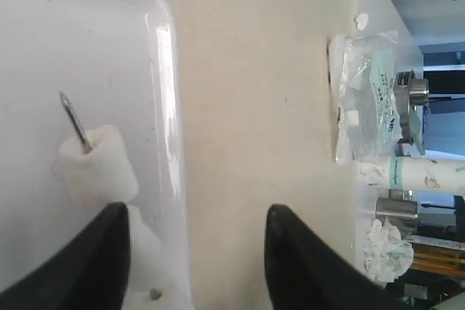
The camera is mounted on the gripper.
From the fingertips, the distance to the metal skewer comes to 0.120 m.
